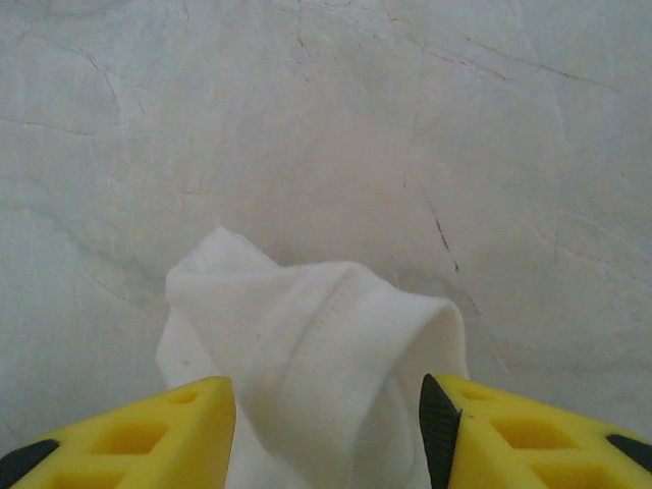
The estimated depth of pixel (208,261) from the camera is 0.120 meters.
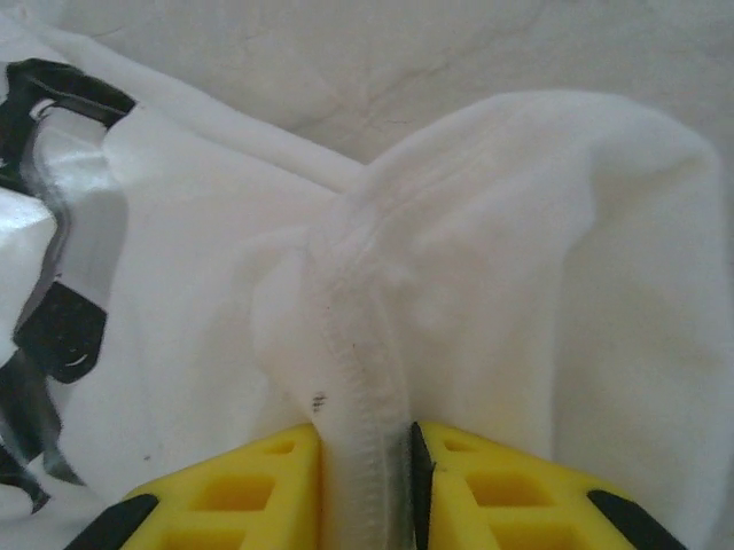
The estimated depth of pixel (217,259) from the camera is 0.127 meters.
